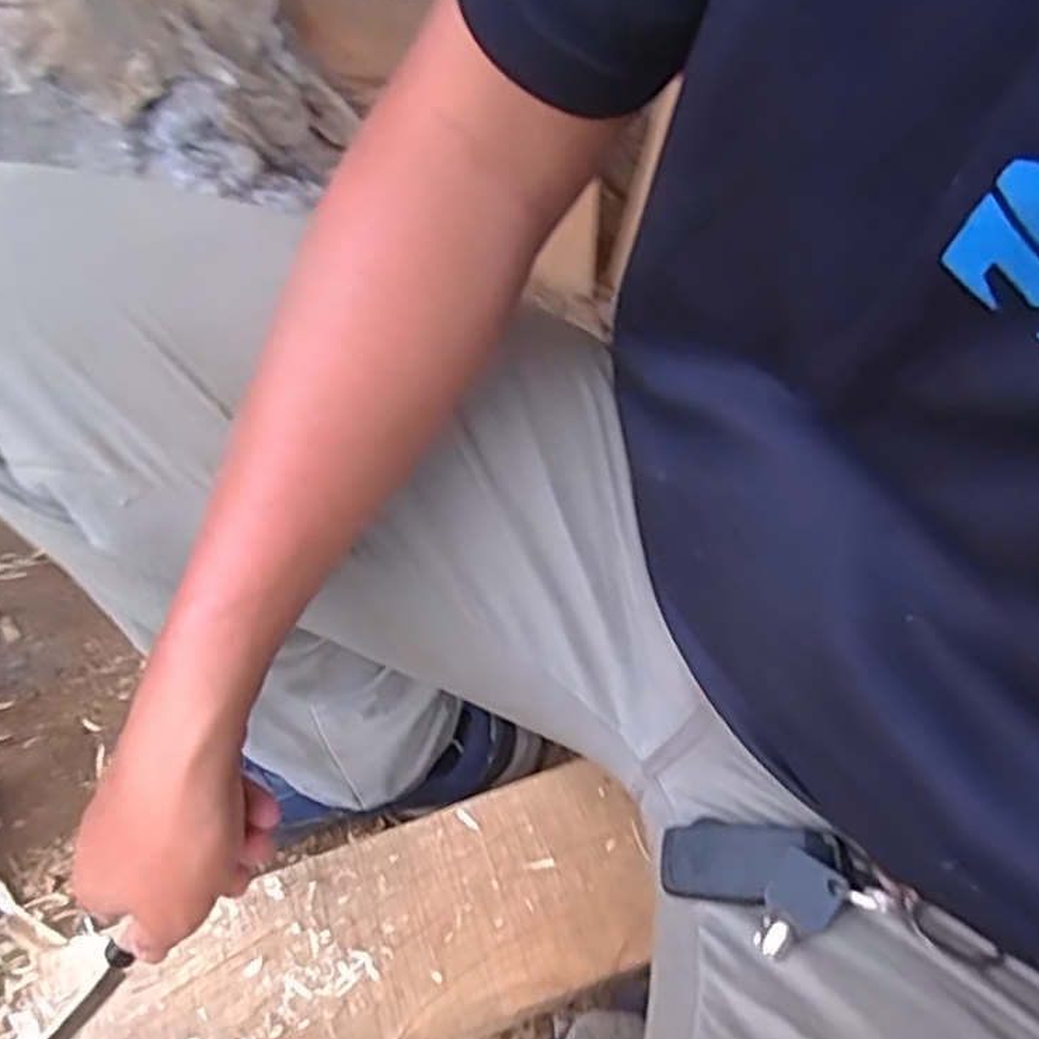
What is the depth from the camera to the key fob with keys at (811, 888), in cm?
32.7
